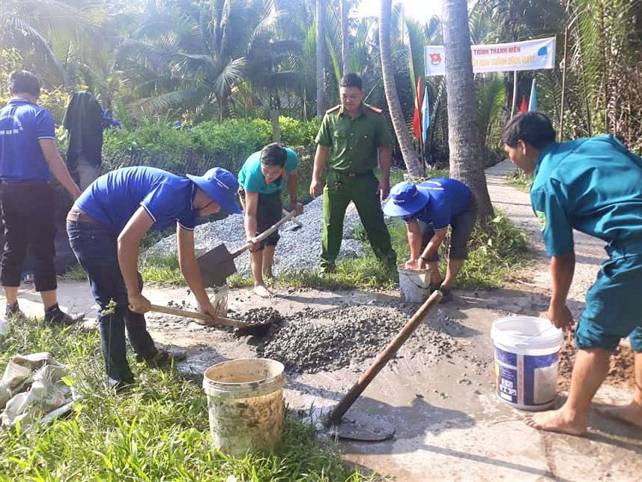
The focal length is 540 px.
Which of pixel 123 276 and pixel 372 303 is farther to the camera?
pixel 372 303

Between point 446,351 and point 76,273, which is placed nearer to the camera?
point 446,351

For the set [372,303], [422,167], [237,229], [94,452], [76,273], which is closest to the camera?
[94,452]

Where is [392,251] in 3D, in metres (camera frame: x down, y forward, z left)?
(0.11, 5.77, -0.77)

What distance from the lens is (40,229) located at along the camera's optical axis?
4632 millimetres

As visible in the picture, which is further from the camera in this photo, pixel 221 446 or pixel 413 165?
pixel 413 165

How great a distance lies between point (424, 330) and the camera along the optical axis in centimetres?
437

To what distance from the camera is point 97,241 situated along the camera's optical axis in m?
3.33

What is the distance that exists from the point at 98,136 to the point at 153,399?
4938mm

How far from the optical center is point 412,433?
3010 mm

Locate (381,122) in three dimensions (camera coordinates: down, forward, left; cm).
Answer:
(-122, 551, -63)

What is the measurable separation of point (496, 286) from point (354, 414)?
266 cm

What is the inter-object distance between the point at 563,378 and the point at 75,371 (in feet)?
10.4

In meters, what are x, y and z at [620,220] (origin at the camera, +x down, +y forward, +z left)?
(-0.10, 2.48, -1.39)

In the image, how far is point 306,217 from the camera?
923cm

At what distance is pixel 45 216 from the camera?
4647 mm

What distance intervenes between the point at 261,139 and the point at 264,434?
10527 millimetres

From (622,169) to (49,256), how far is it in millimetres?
4351

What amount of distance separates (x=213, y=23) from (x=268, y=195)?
72.5 ft

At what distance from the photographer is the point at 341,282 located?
5.72 meters

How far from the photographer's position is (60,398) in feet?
10.4

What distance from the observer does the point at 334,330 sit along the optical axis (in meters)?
4.24

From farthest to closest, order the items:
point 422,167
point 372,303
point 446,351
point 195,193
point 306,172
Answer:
point 306,172 → point 422,167 → point 372,303 → point 446,351 → point 195,193
